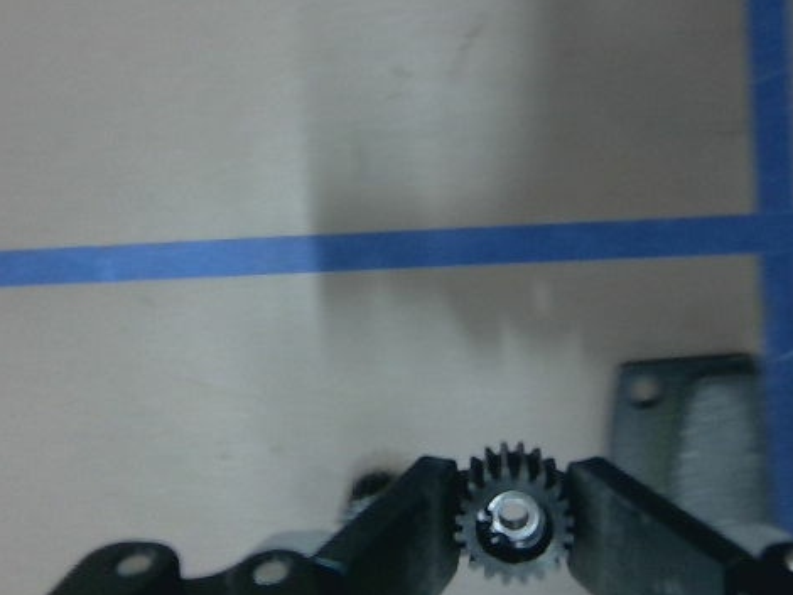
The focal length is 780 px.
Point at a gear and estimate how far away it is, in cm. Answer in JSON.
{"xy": [515, 523], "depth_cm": 12.9}
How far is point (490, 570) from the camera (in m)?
0.11
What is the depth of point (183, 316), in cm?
20.8
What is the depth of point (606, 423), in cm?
20.4
